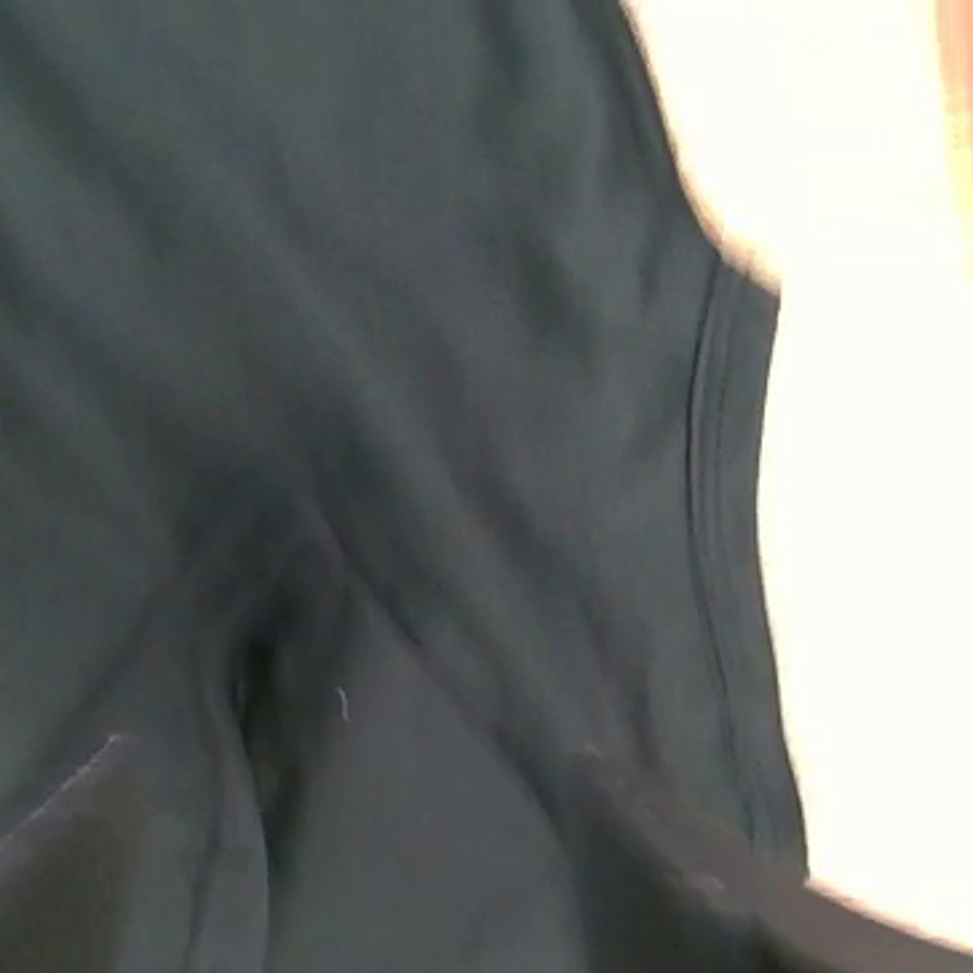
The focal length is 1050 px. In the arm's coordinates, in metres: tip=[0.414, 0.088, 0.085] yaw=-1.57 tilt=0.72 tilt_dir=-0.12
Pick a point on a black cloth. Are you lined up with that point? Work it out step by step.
Black cloth: at (244, 386)
Spot straight below the gripper: (315, 671)
Error right in the image ~ -0.015 m
Error up in the image ~ 0.058 m
Image right, in the arm's axes = (cos(yaw), sin(yaw)) = (cos(-1.57), sin(-1.57)) = (0.001, -1.000)
Image up, in the arm's axes = (-sin(yaw), cos(yaw)) = (1.000, 0.001)
Move = error right * image right + error up * image up = -0.015 * (0.001, -1.000) + 0.058 * (1.000, 0.001) = (0.058, 0.015) m
Goal = tip + move = (0.414, 0.088) + (0.058, 0.015) = (0.472, 0.103) m
Length of the move = sqrt(0.058**2 + 0.015**2) = 0.060 m
Lined up (within 0.02 m)? 0.060 >= 0.02, so no
